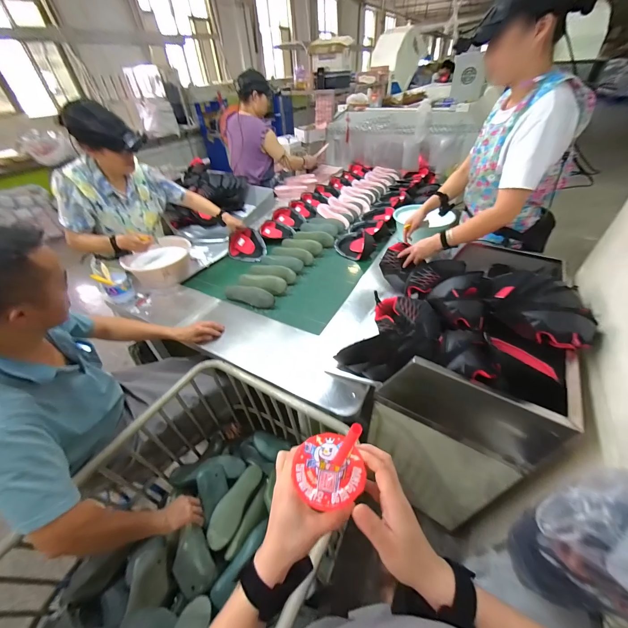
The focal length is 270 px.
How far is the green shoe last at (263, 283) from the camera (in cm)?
125.2
